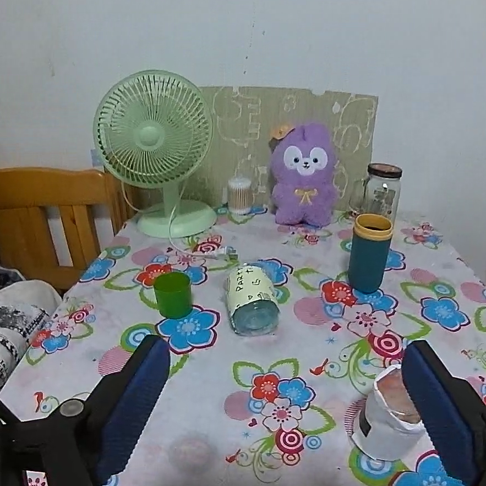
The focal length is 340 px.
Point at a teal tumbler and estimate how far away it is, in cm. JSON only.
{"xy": [372, 230], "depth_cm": 46.5}
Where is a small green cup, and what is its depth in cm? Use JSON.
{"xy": [174, 285], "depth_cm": 45.1}
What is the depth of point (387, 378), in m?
0.274
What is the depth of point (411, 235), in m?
0.714
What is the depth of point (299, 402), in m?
0.331
